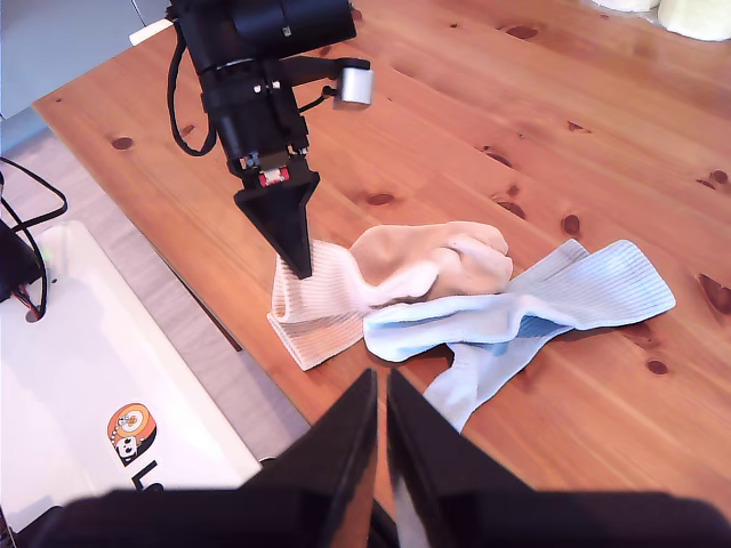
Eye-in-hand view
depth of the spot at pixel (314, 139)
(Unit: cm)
60.3 cm
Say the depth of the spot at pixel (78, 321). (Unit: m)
0.478 m
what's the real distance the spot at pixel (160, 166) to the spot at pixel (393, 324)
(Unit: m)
0.376 m
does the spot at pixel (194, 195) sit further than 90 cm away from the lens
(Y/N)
N
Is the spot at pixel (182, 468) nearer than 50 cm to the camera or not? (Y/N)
Y
